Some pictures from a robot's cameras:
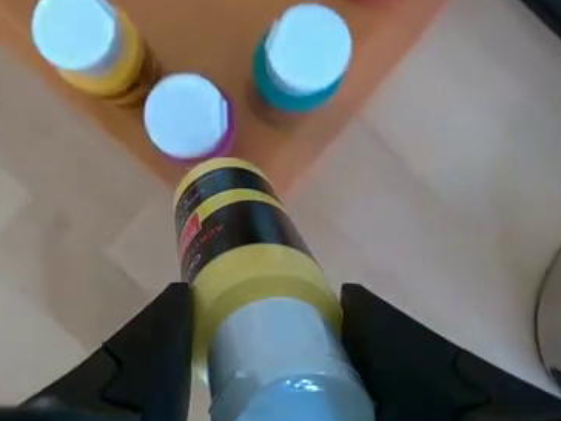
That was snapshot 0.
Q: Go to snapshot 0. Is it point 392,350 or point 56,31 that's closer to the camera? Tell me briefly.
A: Point 392,350 is closest.
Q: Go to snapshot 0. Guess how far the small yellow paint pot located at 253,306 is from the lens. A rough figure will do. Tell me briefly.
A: The small yellow paint pot located at 253,306 sits about 92 mm away.
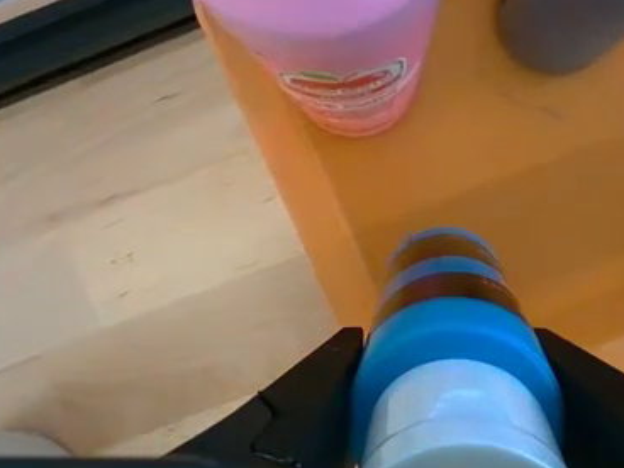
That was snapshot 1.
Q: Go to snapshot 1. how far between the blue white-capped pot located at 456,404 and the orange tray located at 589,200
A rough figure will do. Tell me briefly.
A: 175 mm or so.
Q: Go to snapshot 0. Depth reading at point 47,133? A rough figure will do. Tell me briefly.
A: It's 253 mm away.
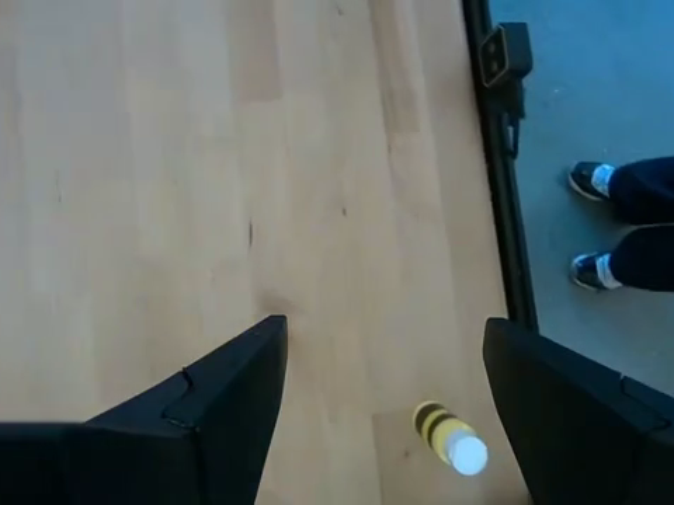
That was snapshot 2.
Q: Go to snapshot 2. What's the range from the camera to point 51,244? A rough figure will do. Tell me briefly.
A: It's about 400 mm away.
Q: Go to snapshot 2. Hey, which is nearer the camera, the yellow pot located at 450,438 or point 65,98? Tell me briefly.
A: Closer: the yellow pot located at 450,438
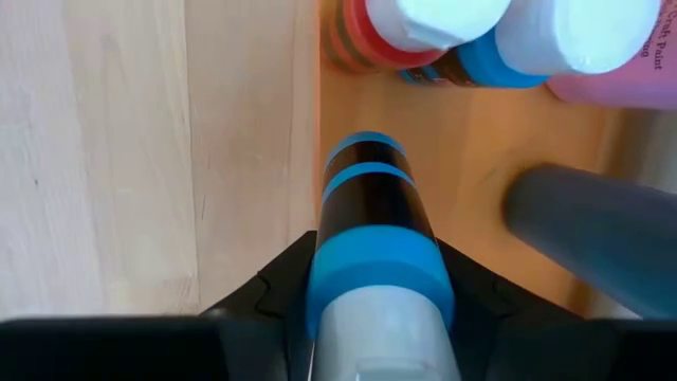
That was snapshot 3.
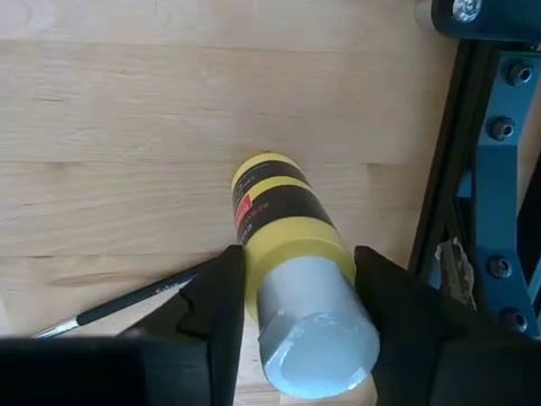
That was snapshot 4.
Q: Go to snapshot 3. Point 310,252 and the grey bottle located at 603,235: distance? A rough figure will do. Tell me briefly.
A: My estimate is 127 mm.
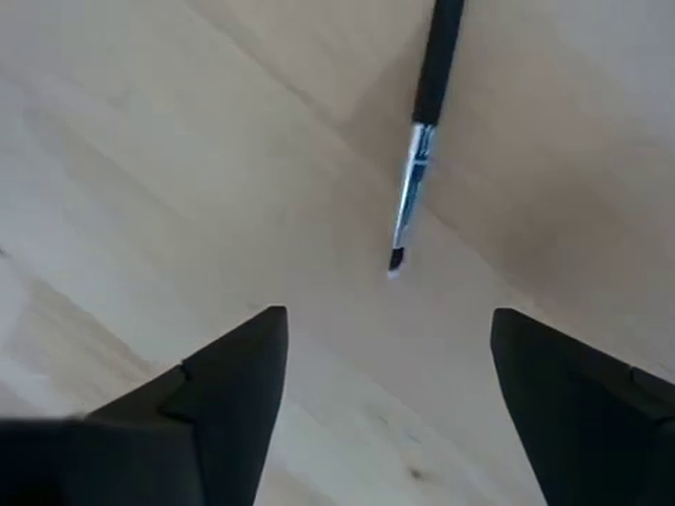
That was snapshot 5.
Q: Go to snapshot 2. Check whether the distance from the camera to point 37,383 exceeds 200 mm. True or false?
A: True.
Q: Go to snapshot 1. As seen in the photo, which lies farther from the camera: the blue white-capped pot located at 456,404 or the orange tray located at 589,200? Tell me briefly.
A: The orange tray is farther.
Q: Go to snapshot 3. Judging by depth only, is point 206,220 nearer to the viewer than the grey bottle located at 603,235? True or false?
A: False.
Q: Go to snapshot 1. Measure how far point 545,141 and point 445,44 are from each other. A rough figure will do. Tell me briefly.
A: Around 55 mm, point to point.
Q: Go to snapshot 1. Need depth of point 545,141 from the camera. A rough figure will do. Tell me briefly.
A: I'd estimate 211 mm.
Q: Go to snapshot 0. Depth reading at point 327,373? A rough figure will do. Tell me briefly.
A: It's roughly 77 mm from the lens.
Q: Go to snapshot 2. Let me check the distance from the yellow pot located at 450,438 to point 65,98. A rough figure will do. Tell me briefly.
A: Roughly 438 mm in a straight line.
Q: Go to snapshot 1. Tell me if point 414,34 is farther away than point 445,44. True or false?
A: False.
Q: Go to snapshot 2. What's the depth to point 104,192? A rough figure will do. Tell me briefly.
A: The camera is 408 mm from point 104,192.
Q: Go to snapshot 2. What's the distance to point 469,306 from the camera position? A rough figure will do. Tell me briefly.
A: It's about 432 mm away.
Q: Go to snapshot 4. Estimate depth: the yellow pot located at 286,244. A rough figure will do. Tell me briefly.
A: Around 96 mm.
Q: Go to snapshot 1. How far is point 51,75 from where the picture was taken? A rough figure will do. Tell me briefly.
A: About 233 mm.
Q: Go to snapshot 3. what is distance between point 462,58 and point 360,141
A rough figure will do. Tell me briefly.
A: Roughly 40 mm.
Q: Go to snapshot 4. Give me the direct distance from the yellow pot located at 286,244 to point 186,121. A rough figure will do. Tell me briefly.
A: Roughly 84 mm.
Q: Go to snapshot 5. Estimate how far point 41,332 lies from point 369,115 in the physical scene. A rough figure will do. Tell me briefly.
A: approx 128 mm
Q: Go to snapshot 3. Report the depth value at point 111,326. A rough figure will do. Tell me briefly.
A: The depth is 34 mm.
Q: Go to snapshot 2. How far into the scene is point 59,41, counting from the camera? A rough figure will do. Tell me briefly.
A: It's about 417 mm away.
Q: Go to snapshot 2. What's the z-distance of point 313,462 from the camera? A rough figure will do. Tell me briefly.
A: 403 mm or so.
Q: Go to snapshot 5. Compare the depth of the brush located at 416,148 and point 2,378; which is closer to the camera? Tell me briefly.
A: The brush located at 416,148 is nearer.
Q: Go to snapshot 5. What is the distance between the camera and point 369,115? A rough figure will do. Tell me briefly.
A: 111 mm, roughly.
